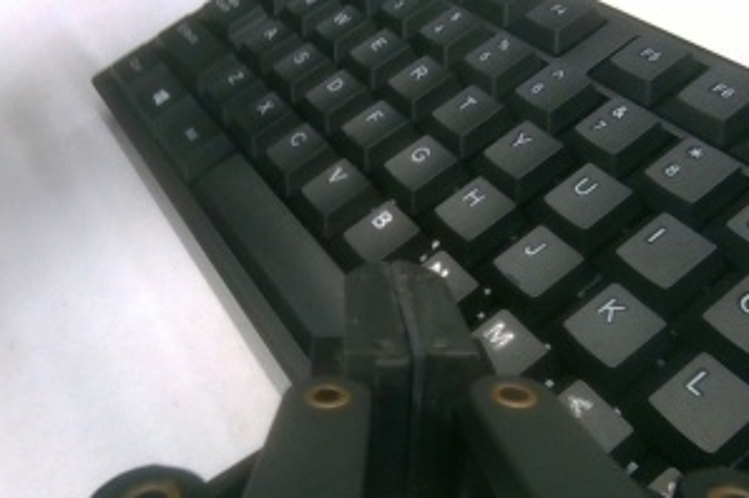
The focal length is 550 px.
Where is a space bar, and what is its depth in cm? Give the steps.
Pixel: (300, 277)
Edges: (249, 271), (306, 229)
Size in the image = sqrt((306 - 249)**2 + (271 - 229)**2) = 71 px
Physical size ~ 1.7 cm
Depth = focal length * physical size / size in the image = 550 * 1.7 / 71 = 13.2 cm
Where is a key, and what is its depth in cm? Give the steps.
Pixel: (707, 413)
Edges: (667, 452), (740, 379)
Size in the image = sqrt((740 - 667)**2 + (452 - 379)**2) = 103 px
Physical size ~ 1.7 cm
Depth = focal length * physical size / size in the image = 550 * 1.7 / 103 = 9.1 cm
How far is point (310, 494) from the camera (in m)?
0.052
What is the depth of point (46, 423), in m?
0.140
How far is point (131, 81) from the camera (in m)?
0.182
